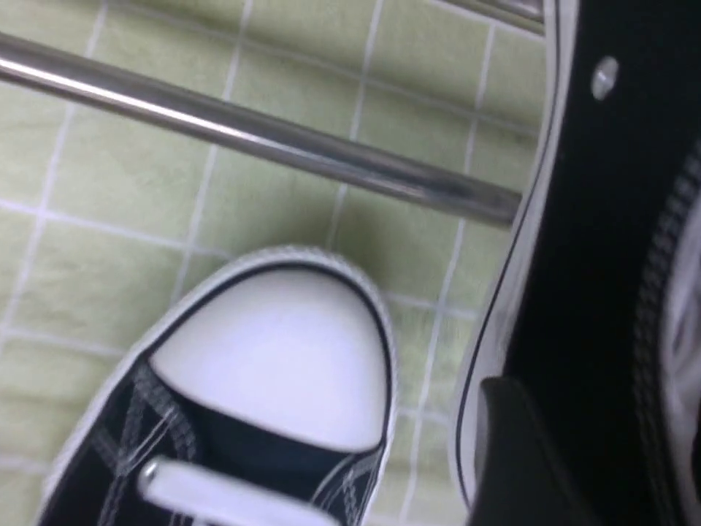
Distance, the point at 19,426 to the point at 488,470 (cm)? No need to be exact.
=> Roughly 18 cm.
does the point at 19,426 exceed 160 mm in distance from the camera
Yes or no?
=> Yes.
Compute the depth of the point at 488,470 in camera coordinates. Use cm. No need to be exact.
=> Roughly 8 cm.
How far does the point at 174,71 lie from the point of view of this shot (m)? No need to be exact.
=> Roughly 0.24 m.
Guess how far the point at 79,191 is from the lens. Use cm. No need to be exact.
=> Roughly 22 cm.
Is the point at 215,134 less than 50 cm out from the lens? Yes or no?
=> Yes.
